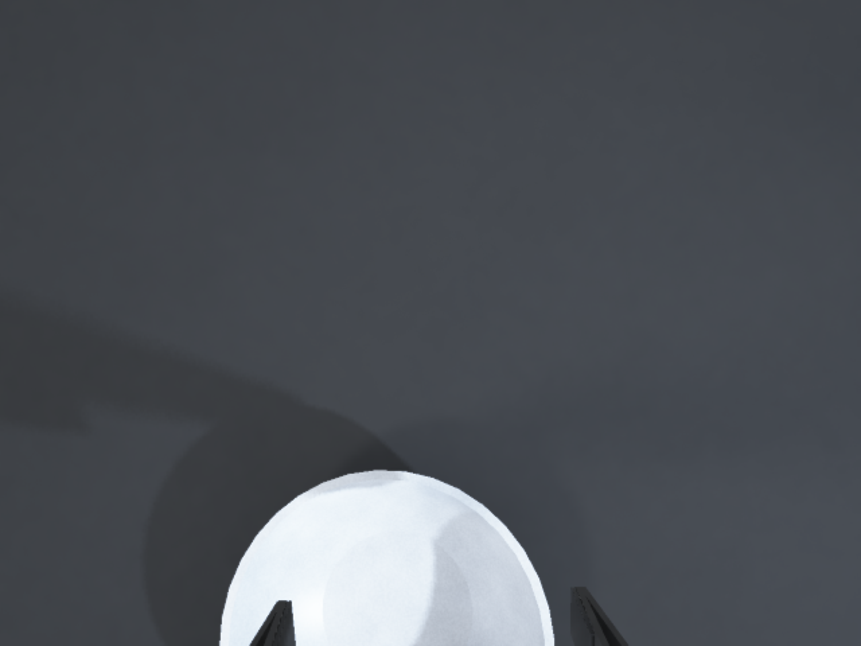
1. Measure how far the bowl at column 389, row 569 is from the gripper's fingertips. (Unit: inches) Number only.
3.0
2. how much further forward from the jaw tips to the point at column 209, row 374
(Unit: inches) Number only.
4.1
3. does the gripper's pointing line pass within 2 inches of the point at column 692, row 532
nope
